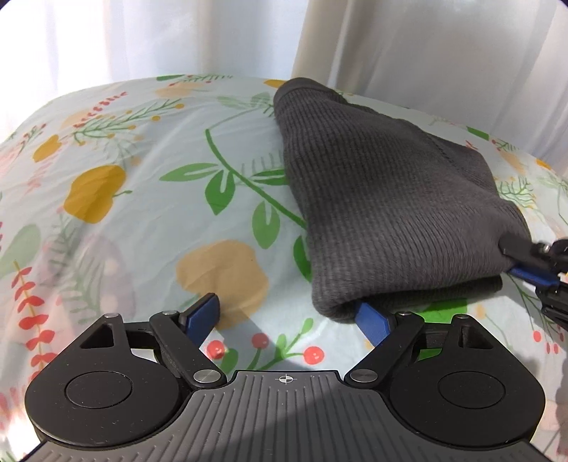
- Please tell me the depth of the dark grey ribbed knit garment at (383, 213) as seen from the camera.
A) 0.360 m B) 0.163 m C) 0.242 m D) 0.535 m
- B)
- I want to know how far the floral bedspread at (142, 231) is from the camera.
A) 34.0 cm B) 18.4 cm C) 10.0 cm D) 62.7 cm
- B)
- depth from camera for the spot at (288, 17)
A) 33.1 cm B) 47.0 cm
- A)
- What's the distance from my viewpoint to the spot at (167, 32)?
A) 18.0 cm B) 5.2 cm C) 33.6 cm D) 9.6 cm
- C)
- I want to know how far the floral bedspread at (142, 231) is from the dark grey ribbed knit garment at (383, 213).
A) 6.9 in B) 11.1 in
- A)
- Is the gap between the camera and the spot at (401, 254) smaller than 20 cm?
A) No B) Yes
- B)
